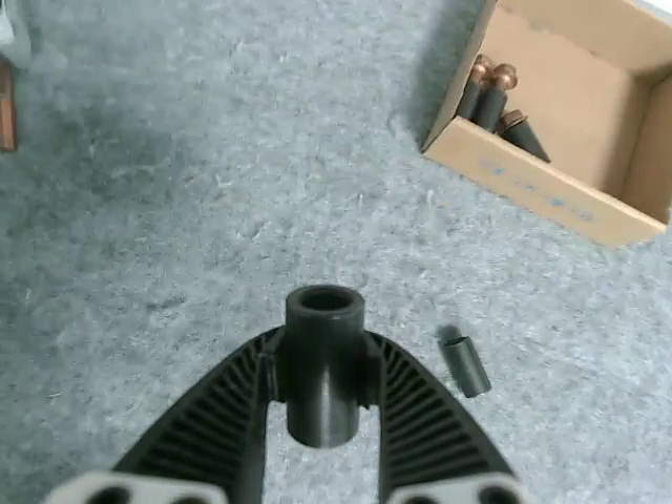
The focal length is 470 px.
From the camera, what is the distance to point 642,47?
0.358 metres

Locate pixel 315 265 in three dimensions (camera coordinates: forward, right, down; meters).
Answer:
(0.297, -0.021, 0.008)

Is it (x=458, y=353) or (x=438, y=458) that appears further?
(x=458, y=353)

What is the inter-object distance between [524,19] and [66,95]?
1.096ft

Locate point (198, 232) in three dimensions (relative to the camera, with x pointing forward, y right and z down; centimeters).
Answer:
(28.6, -9.1, -1.2)

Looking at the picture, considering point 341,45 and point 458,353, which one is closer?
point 458,353

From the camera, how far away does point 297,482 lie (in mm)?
268

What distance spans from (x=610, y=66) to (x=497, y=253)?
0.639 feet

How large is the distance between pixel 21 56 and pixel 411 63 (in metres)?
0.246

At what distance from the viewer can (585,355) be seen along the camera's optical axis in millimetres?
322

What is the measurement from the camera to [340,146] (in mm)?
319

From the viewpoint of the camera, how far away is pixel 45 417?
0.815 feet

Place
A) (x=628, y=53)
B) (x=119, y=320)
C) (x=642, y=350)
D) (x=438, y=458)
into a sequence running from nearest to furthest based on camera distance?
(x=438, y=458) → (x=119, y=320) → (x=642, y=350) → (x=628, y=53)

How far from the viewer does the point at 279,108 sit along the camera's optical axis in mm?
316

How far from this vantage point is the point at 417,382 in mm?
105

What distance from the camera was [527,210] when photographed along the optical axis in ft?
1.112

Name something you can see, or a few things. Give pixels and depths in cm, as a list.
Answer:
- spare sleeve [462, 363]: 28.8 cm
- black sleeve [322, 366]: 11.3 cm

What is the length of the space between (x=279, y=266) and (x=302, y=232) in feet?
0.086
